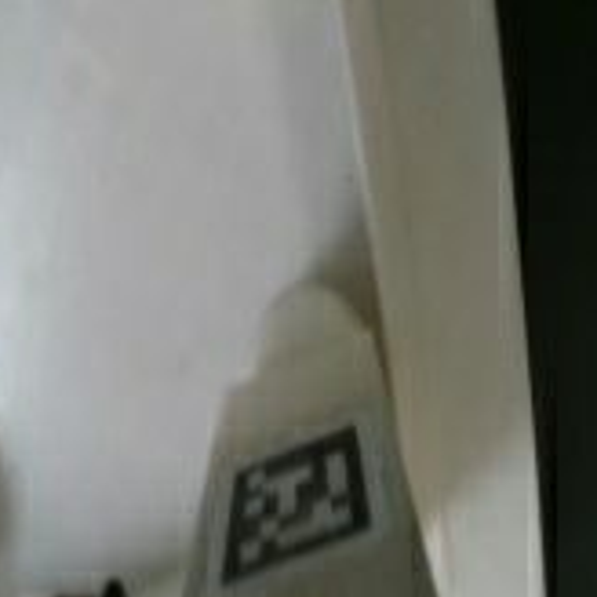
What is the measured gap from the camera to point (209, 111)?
0.436ft

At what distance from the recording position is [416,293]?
0.349ft

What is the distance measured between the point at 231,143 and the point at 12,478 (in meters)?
0.072

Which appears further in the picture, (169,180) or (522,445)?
(169,180)

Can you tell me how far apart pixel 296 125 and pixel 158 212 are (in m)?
0.034

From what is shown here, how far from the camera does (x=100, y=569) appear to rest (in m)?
0.149

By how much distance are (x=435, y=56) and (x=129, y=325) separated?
80 mm

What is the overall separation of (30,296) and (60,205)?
0.048 feet

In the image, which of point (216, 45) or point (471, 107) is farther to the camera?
point (216, 45)

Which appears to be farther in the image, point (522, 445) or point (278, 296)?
point (278, 296)

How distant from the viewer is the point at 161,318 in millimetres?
140

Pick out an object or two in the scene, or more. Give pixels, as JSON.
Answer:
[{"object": "small white plastic peg-like leg", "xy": [307, 504]}]

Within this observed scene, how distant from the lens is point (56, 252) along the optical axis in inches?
5.41

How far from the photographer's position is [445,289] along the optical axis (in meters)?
0.106

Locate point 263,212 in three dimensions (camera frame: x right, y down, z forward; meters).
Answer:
(-0.008, -0.011, 0.136)

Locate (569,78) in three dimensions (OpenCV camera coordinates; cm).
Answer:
(6.4, -2.9, 13.4)

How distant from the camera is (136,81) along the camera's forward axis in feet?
0.433

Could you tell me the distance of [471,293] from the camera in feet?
0.348
